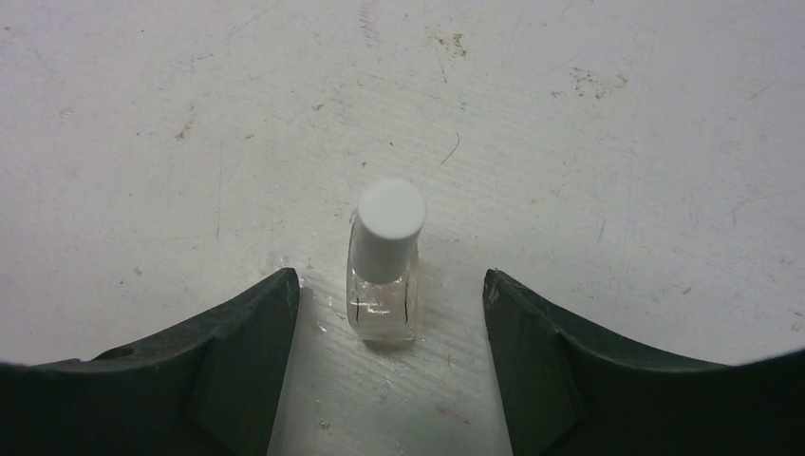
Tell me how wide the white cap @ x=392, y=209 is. 0.014 meters
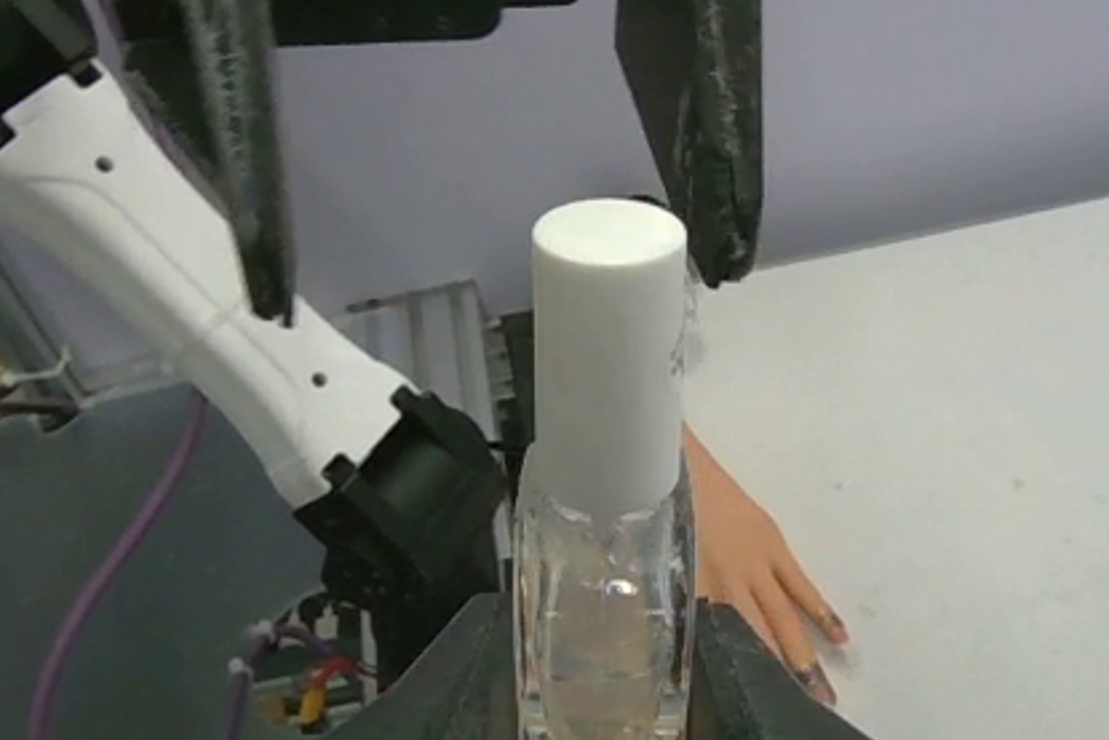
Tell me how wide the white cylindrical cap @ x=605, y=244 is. 0.014 meters
